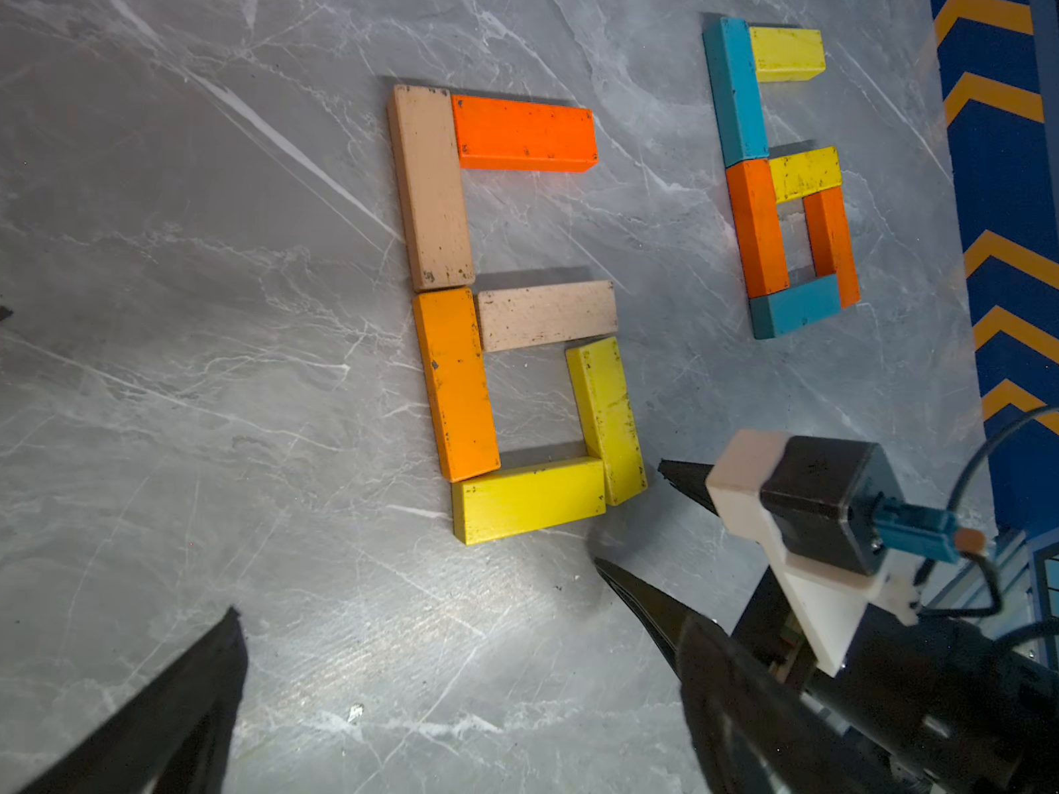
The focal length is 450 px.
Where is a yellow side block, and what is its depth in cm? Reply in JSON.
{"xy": [535, 497], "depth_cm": 23.6}
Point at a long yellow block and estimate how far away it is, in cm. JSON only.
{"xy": [597, 372], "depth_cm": 25.5}
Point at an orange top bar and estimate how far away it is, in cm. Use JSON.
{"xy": [513, 135], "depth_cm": 23.4}
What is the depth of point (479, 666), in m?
0.24
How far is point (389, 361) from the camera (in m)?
0.22
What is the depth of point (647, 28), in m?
0.29
